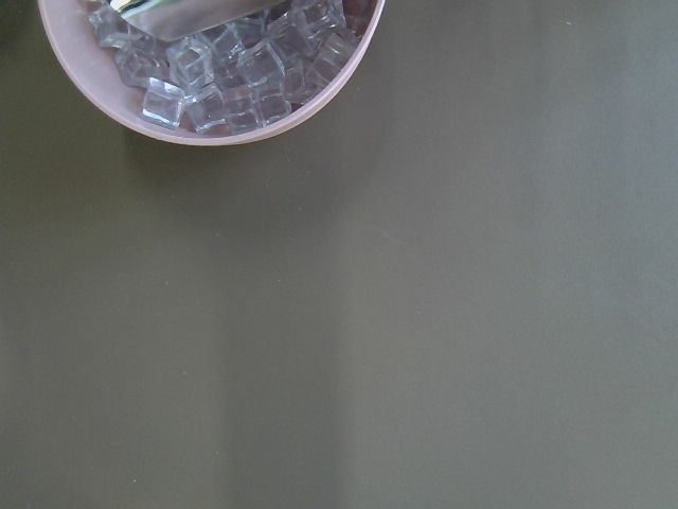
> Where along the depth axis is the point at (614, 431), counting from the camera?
33.5 cm.
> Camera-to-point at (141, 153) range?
Close to 36.7 cm.
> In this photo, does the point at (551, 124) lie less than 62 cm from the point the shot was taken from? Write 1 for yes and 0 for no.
1
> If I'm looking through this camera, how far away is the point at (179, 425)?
The camera is 37.1 cm from the point at (179, 425).
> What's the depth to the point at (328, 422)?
It's about 35.8 cm away.
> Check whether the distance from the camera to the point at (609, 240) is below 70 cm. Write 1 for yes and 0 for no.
1
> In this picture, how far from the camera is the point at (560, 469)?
It's 34.0 cm away.
